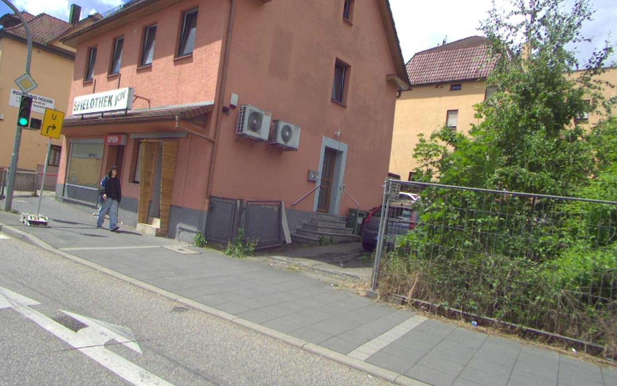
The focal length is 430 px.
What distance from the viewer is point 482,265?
6.70m

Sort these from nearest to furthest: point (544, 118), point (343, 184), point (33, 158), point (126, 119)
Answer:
point (544, 118) < point (126, 119) < point (343, 184) < point (33, 158)

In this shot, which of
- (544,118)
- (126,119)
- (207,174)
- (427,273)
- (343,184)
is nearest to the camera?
(427,273)

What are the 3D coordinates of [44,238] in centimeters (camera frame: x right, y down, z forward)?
(-525, 88, 814)

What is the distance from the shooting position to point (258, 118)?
1096cm

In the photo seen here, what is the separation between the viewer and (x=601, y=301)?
20.2 ft

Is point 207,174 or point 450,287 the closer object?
point 450,287

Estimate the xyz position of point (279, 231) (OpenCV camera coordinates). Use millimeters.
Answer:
(-815, 1003, 11576)

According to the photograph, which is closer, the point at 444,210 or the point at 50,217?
the point at 444,210

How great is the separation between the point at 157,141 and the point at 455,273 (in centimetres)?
793

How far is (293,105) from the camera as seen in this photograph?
1270cm

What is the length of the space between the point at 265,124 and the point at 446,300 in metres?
6.33

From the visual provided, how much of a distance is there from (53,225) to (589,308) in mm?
10792

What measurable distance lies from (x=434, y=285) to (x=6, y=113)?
1075 inches

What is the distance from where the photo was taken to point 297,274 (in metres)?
8.41

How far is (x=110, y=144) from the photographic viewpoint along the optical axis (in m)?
13.6

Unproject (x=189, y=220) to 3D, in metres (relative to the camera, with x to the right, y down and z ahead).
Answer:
(-3.05, 0.67, 10.67)

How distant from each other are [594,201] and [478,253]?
179cm

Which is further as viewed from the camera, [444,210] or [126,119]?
[126,119]

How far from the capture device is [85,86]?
1585cm

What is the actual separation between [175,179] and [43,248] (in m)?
4.06

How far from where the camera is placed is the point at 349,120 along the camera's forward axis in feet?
48.8

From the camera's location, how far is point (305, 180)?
13320 mm
